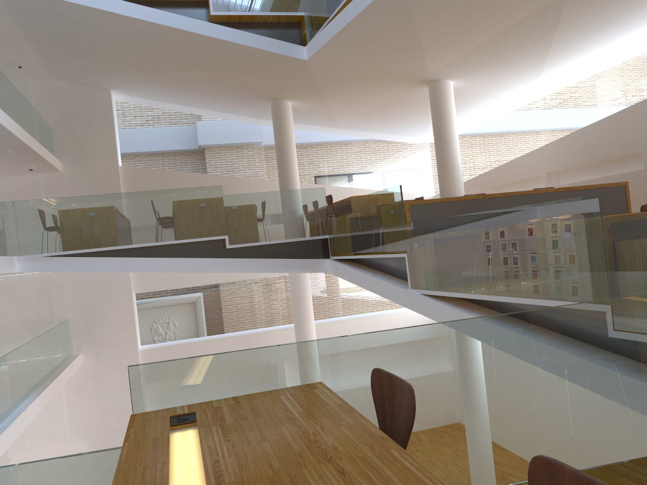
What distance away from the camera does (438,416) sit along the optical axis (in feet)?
8.10

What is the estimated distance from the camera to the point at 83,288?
1200 centimetres

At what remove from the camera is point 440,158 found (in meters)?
9.90

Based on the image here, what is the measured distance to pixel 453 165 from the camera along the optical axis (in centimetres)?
981

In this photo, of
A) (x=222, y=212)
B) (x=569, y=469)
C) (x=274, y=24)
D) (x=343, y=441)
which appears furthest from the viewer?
(x=274, y=24)

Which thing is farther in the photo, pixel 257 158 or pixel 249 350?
pixel 257 158

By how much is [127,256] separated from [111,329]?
4409mm

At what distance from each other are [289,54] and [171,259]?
3696 millimetres

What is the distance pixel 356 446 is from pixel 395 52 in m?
7.74

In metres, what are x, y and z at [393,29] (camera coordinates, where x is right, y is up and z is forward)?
(0.94, 2.85, 7.51)

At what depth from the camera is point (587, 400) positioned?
2.61 m

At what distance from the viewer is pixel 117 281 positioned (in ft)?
39.9

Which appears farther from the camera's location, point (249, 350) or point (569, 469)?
point (249, 350)

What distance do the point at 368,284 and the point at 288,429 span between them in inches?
230

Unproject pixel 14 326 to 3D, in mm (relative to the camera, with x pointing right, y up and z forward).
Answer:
(-6480, -1754, 11739)

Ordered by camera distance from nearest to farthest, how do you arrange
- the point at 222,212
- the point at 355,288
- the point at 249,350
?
the point at 249,350 < the point at 222,212 < the point at 355,288

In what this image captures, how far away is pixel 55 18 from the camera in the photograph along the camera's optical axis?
874cm

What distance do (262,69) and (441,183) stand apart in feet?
12.2

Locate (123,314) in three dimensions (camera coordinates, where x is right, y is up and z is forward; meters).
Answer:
(-4.35, -1.56, 12.19)

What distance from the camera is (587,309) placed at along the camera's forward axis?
262cm

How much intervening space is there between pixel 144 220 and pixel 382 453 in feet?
24.0

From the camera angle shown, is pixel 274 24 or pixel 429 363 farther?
pixel 274 24

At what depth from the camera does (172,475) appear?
1.55 metres
